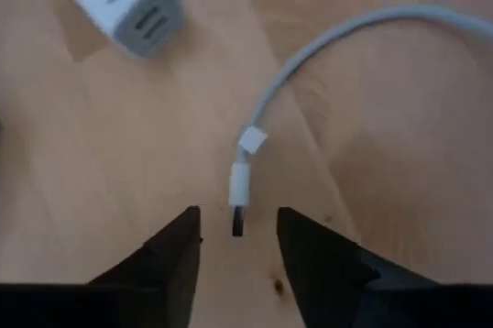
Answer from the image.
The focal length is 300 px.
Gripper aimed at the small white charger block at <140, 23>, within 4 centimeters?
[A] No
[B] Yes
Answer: [A] No
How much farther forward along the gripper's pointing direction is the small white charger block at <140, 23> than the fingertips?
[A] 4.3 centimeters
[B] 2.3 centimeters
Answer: [A] 4.3 centimeters
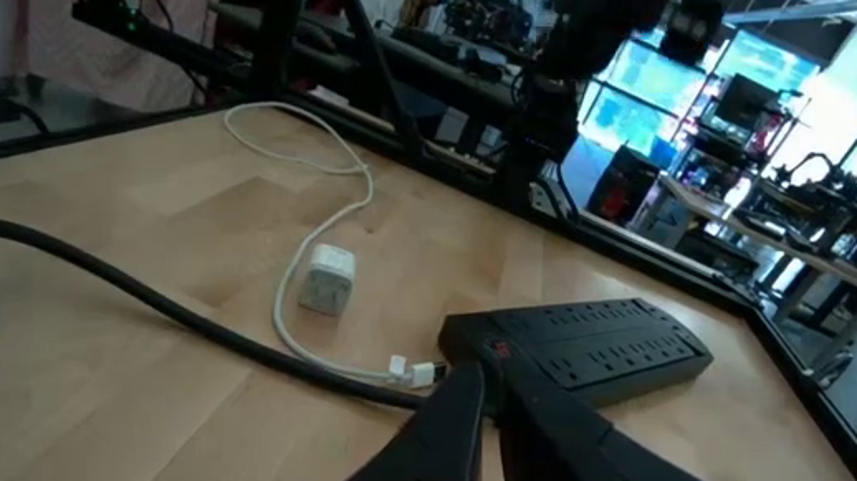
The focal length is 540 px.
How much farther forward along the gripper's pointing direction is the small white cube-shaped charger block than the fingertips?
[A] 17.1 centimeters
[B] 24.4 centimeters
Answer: [B] 24.4 centimeters
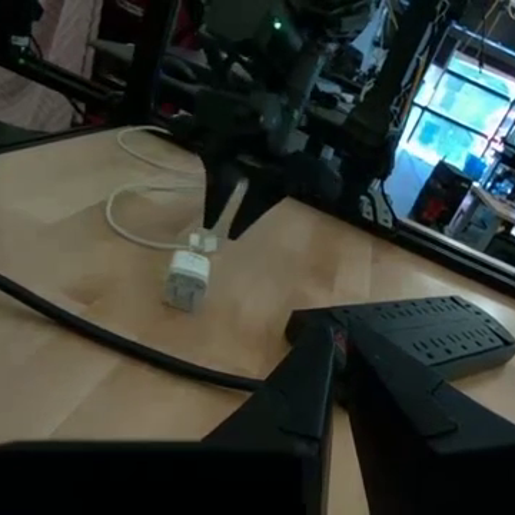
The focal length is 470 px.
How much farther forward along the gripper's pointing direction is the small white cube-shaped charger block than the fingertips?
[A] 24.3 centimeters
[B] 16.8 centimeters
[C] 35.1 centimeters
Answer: [A] 24.3 centimeters
